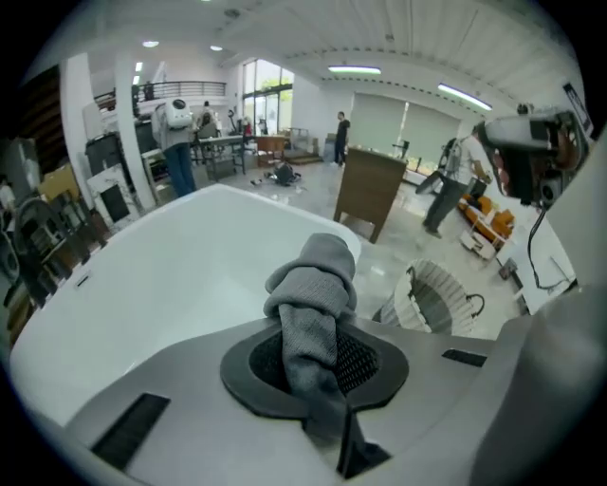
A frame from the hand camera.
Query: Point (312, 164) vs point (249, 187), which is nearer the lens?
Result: Point (249, 187).
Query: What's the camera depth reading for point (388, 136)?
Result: Roughly 370 cm.
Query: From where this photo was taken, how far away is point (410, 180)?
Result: Roughly 398 cm.
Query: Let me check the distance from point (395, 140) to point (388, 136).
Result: Roughly 28 cm.
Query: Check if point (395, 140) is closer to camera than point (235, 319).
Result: No.
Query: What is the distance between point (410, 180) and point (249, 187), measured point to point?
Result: Roughly 484 cm.
